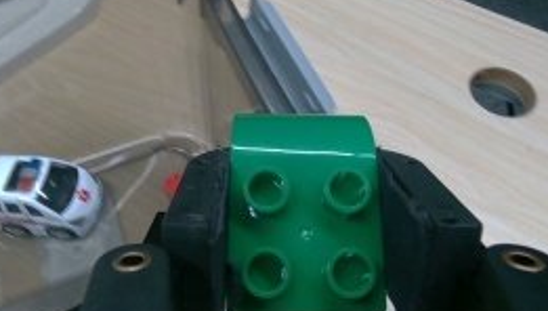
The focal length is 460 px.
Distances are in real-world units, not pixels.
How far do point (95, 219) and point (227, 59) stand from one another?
5.49 inches

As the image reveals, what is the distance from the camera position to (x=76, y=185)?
26.9 centimetres

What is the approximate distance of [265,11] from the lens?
0.729 feet

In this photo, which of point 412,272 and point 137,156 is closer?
point 412,272

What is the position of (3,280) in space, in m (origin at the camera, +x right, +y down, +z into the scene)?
(-0.160, 0.074, 0.264)

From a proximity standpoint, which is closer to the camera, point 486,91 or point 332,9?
point 486,91

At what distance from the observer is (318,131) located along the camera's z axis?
104mm

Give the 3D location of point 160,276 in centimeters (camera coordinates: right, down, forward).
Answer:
(-1.6, 1.7, 6.6)

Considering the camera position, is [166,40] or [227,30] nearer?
[227,30]

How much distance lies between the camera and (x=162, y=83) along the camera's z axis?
296mm

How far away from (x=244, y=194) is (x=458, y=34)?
0.351 meters

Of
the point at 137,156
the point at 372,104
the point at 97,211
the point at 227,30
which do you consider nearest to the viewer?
the point at 227,30

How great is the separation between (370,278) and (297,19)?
13.02 inches

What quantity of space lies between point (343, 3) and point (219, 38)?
22.3 centimetres

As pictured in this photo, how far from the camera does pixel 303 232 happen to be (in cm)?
9.5

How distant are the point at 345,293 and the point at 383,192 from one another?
22 mm

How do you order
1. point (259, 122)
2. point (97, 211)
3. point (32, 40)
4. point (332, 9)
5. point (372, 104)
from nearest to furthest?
1. point (259, 122)
2. point (32, 40)
3. point (97, 211)
4. point (372, 104)
5. point (332, 9)

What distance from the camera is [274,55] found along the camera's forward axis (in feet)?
0.701

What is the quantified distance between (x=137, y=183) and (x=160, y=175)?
0.052ft

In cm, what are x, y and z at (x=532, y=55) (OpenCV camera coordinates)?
(21.0, -8.1, 37.4)

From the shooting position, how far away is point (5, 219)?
26.3 cm

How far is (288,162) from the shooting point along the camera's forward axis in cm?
9.6

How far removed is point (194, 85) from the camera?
28.6 cm
